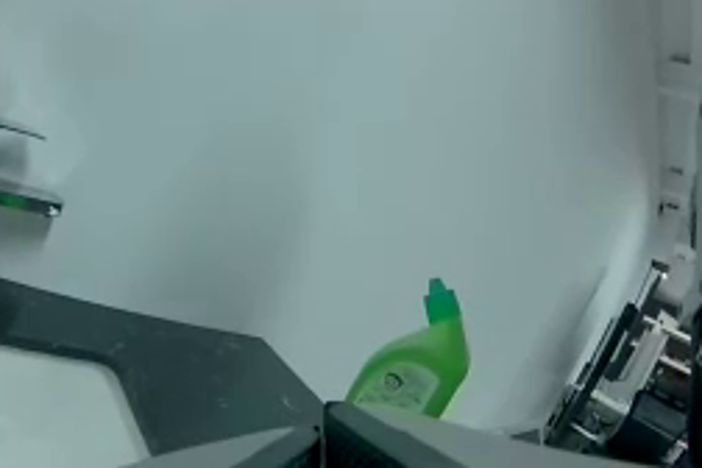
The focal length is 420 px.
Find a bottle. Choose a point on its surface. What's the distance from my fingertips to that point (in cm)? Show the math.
Where the fingertips would meet: pixel (351, 397), depth ≈ 11.0 cm
Bottle: pixel (416, 371), depth ≈ 34.9 cm
Forward = object depth - fingertip depth = 34.9 - 11.0 = 23.9 cm
Right of the fingertips ≈ 7.4 cm
Down from the fingertips ≈ 9.4 cm
Straight-line distance = √(forward² + right² + down²) = √(23.9² + 7.4² + 9.4²) = 26.7 cm
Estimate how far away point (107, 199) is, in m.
0.477
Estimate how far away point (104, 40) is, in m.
0.418
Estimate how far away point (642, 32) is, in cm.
162.6
